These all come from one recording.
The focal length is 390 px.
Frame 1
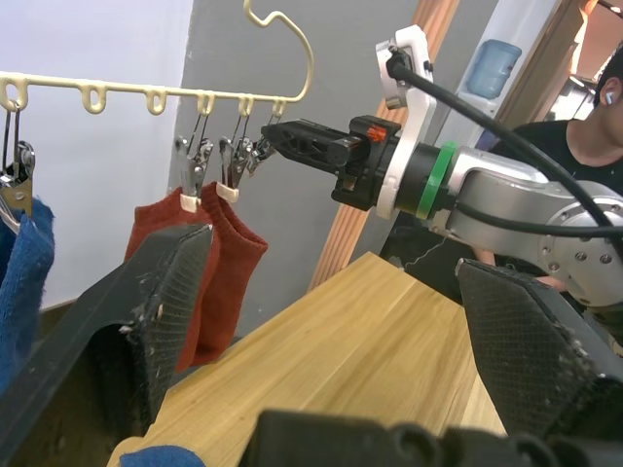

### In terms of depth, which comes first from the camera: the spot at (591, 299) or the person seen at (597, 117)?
The spot at (591, 299).

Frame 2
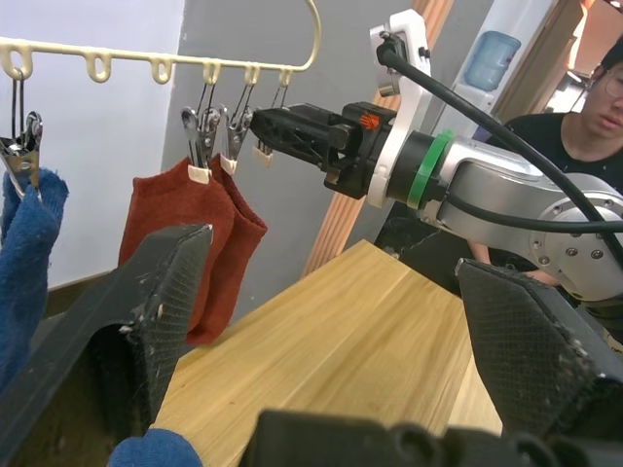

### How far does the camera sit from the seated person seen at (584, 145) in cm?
87.7 cm.

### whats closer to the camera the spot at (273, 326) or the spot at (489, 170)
The spot at (489, 170).

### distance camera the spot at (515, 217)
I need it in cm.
21.6 cm.

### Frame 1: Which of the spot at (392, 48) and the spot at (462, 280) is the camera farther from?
The spot at (392, 48).

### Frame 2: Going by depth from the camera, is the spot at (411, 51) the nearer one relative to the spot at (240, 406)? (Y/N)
Y.

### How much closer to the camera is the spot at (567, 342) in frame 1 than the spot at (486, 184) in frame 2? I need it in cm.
15.9 cm.

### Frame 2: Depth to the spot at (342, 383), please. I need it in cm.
45.5 cm.

